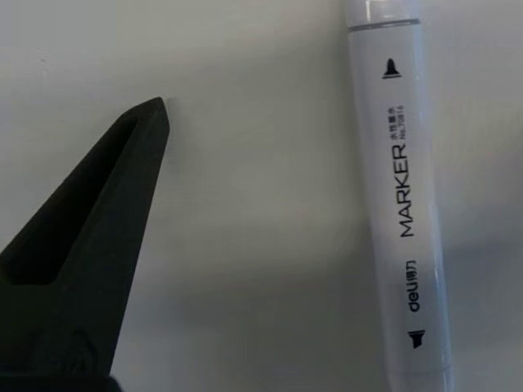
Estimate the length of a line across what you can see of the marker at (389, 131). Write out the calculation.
Real size ~ 1.6 cm
Endpoints: (358, 135), (429, 128)
Apparent size = sqrt((429 - 358)**2 + (135 - 128)**2) = 71 px
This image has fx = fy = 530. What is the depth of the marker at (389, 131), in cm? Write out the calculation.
Depth = focal length * real size / apparent size = 530 * 1.6 / 71 = 11.9 cm
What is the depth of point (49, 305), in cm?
6.8
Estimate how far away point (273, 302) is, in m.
0.140
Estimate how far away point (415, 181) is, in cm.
11.9
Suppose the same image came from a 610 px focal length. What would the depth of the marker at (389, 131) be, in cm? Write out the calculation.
Depth = focal length * real size / apparent size = 610 * 1.6 / 71 = 13.7 cm
